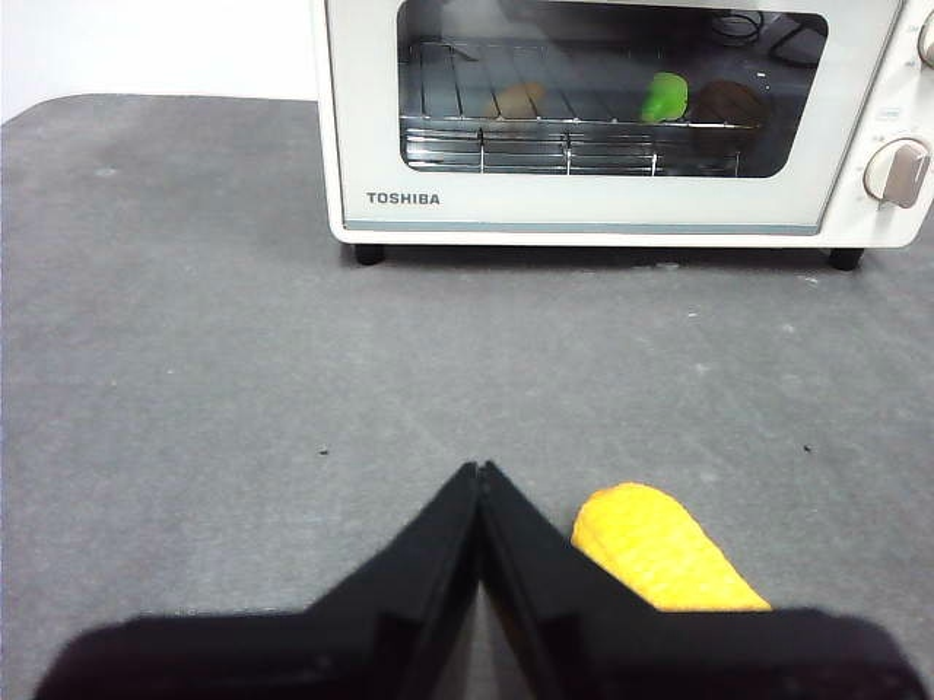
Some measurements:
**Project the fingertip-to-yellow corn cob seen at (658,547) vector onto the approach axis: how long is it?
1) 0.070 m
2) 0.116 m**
1) 0.070 m

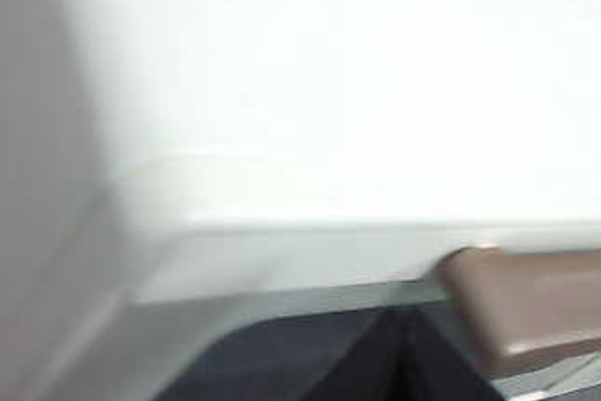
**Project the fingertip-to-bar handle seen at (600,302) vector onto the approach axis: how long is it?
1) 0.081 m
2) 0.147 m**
1) 0.081 m

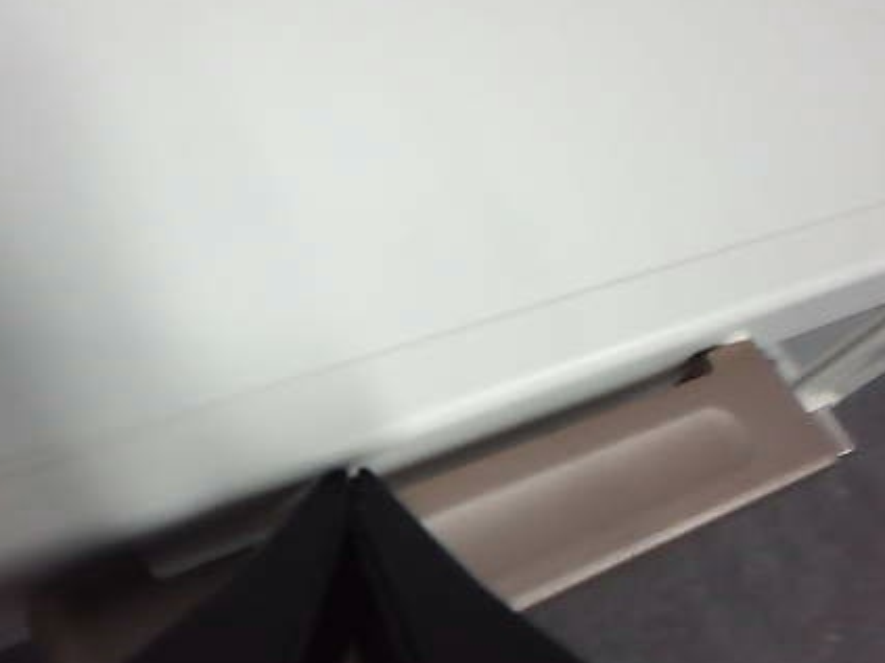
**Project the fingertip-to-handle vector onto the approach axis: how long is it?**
0.030 m.

